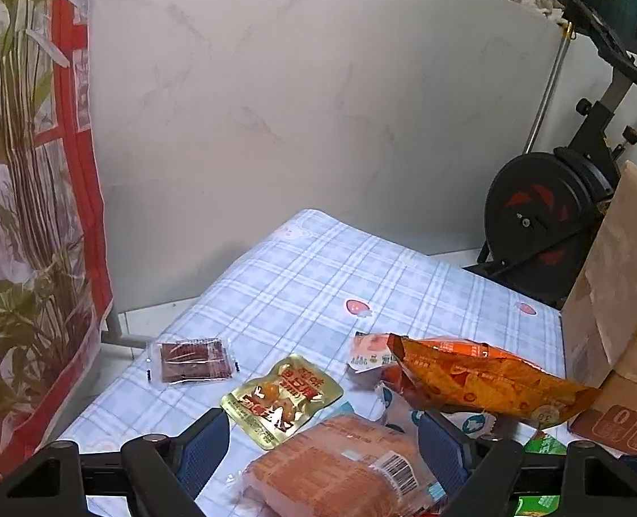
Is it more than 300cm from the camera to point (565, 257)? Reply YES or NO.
NO
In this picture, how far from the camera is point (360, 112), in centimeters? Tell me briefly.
Roughly 106.0cm from the viewpoint.
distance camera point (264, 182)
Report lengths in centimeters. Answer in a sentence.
Its depth is about 105.1cm.
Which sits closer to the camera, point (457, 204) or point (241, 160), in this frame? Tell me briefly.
Should be point (241, 160).
